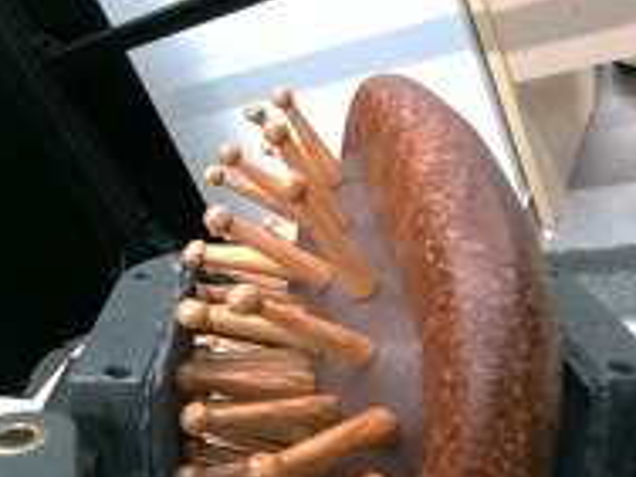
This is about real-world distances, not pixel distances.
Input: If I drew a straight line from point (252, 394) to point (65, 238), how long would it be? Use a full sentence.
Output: The actual distance between point (252, 394) and point (65, 238) is close to 153.9 centimeters.
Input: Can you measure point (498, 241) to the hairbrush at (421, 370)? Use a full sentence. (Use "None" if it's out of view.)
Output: Measured point to point, point (498, 241) and the hairbrush at (421, 370) are 1.5 centimeters apart.
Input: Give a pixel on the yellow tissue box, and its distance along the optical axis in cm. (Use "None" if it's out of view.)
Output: None
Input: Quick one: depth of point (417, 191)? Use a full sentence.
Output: The distance between the lens and point (417, 191) is 8.4 centimeters.
